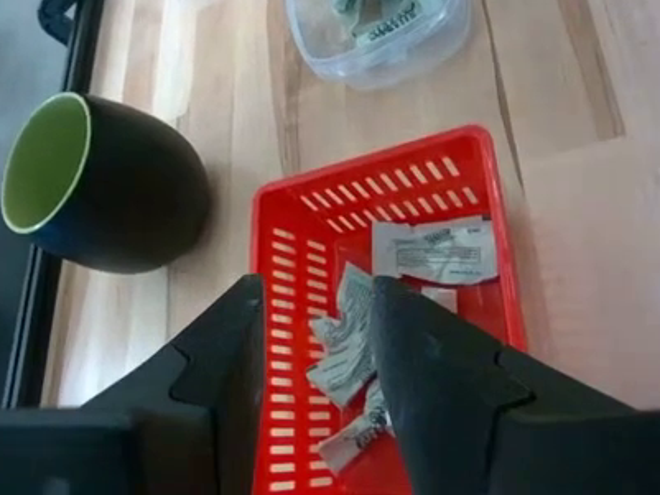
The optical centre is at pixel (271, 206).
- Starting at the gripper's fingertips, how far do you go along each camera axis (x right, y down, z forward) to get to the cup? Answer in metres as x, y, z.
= (-0.098, -0.025, 0.172)
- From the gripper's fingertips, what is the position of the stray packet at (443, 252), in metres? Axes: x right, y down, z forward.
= (0.069, 0.002, 0.134)
